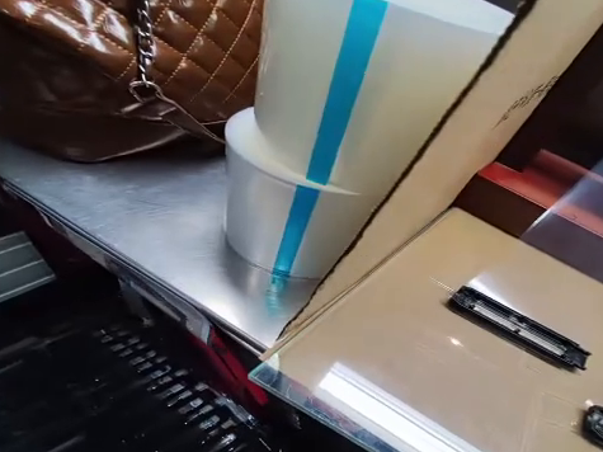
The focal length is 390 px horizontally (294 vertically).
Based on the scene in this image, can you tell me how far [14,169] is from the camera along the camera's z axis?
373mm

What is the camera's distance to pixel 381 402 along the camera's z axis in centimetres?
90.5

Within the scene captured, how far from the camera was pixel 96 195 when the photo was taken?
14.27 inches

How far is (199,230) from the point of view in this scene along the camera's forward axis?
347 millimetres

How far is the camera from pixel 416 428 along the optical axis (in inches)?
33.80

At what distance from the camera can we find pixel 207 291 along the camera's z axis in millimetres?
305
